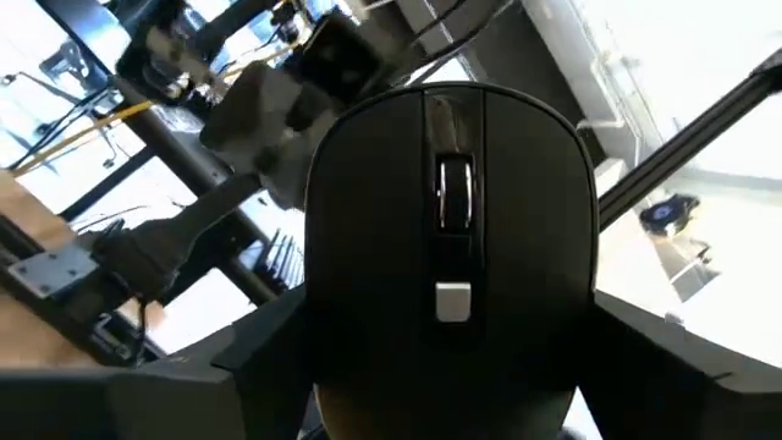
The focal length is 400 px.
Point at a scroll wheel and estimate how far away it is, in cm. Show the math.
Pixel: (455, 194)
Edges: (455, 154), (455, 232)
Size in the image = 232 - 154 = 78 px
Actual size ≈ 1.6 cm
Distance from the camera = focal length * actual size / size in the image = 400 * 1.6 / 78 = 8.2 cm
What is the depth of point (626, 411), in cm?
7.3
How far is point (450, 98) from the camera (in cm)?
8.2
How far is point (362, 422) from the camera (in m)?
0.089
